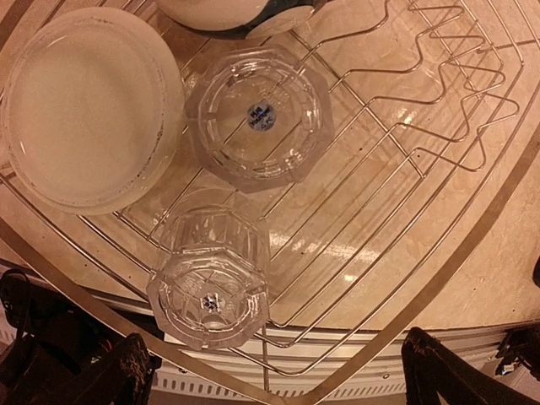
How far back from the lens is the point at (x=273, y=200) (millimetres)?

256

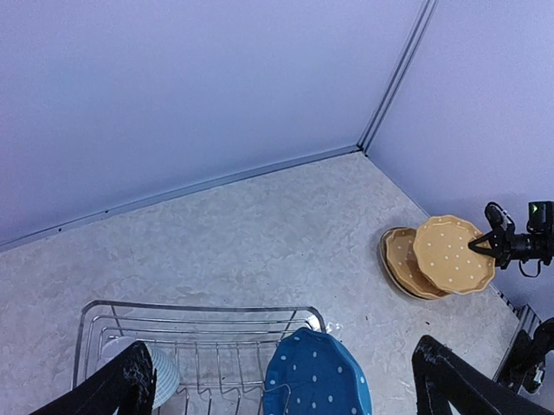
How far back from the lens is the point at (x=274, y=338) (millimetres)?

457

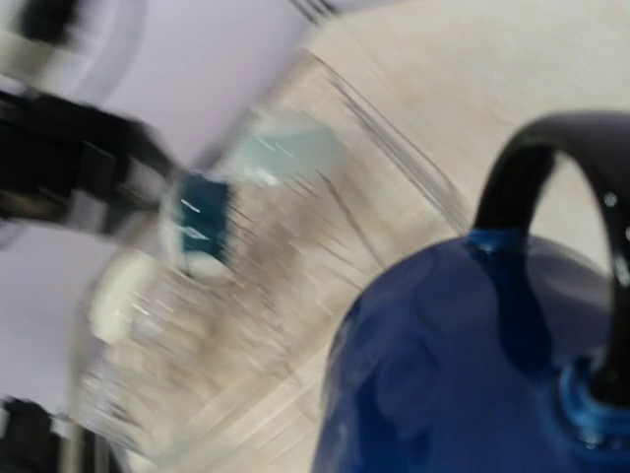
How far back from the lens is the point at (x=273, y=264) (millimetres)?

541

